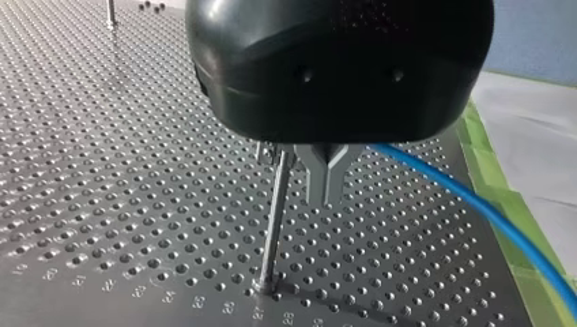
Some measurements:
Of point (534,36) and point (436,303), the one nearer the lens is point (436,303).
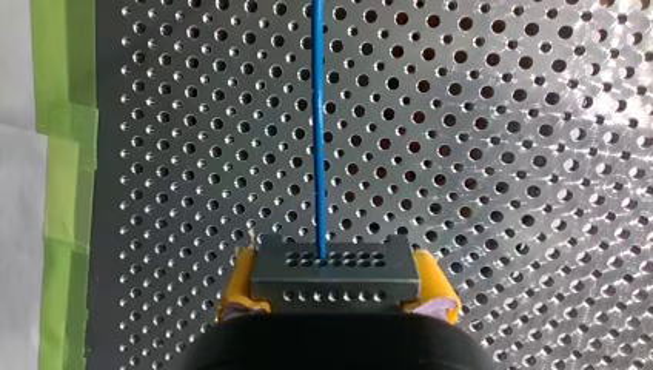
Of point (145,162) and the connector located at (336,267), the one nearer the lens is the connector located at (336,267).
